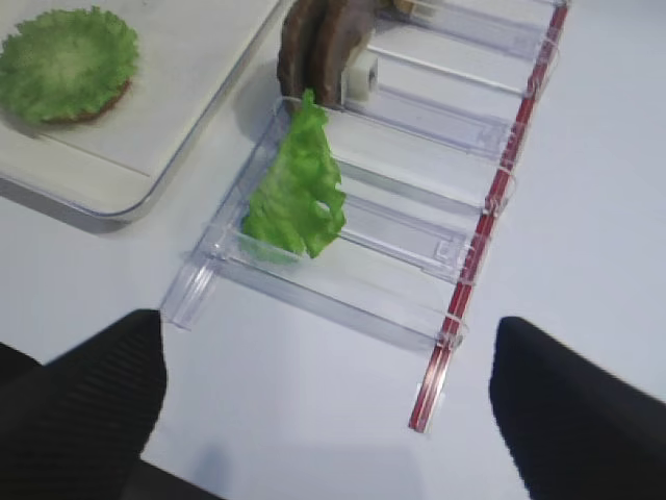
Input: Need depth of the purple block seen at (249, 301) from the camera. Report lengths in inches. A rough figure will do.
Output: I don't see any purple block in this image.
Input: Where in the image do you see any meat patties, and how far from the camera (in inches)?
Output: (324, 47), 13 inches
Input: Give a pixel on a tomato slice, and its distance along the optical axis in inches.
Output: I don't see any tomato slice in this image.
